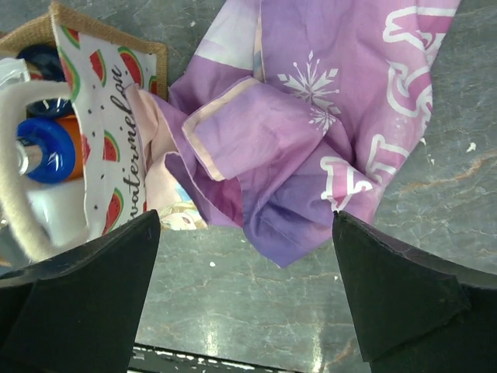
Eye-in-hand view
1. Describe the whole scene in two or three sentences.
A crumpled purple and pink cloth with a white snowflake design and white lettering lies on a grey, marbled surface. To its left is a bag printed with watermelon slices, with a thick white handle and bottles inside. Two dark gripper fingers reach in from the bottom of the view.
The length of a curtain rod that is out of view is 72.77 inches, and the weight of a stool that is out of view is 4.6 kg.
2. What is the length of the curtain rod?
72.77 inches
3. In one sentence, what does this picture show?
A gripper is above a crumpled purple and pink cloth lying on a grey surface next to a watermelon-print bag holding bottles.
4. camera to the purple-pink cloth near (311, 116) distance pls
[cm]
about 27.6 centimetres
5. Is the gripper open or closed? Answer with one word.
Open
